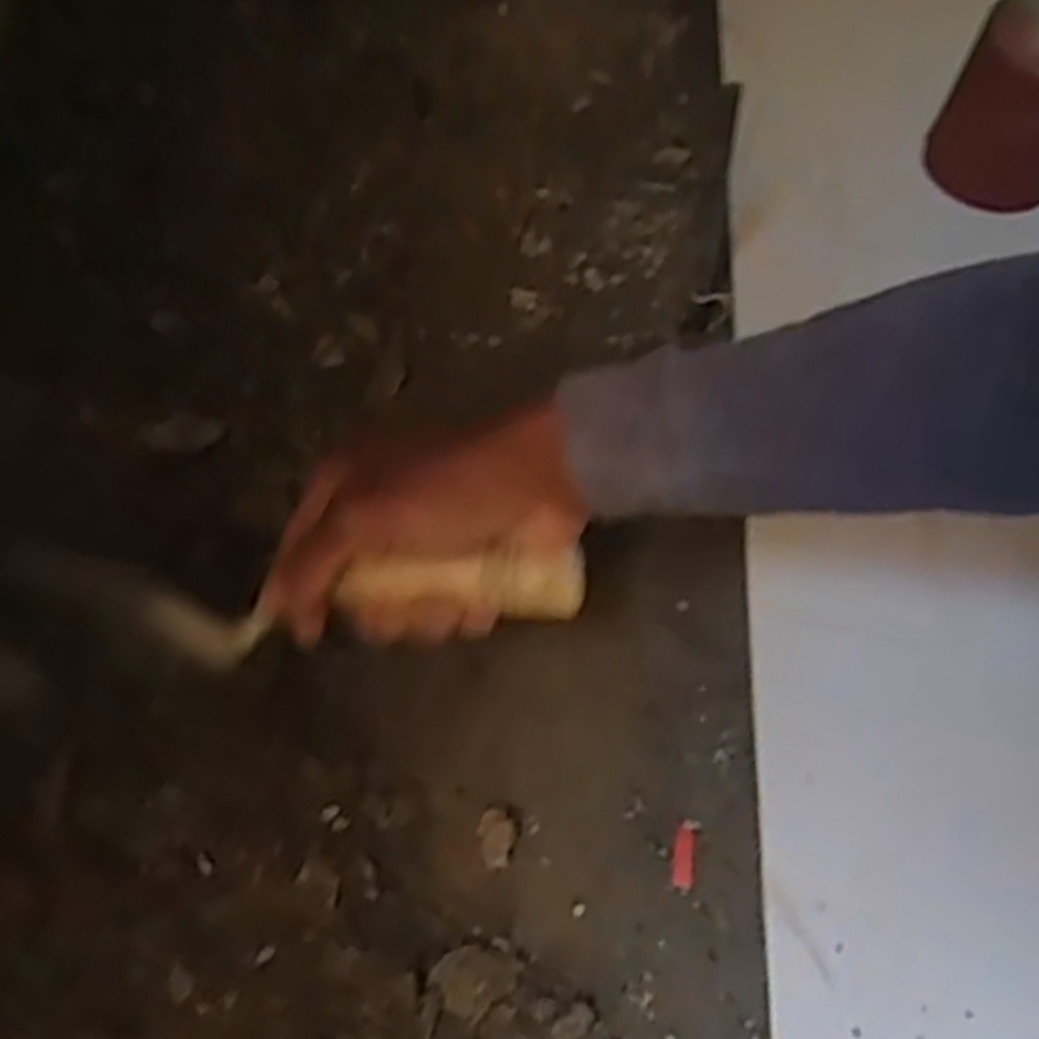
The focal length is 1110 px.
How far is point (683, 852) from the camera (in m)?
0.514
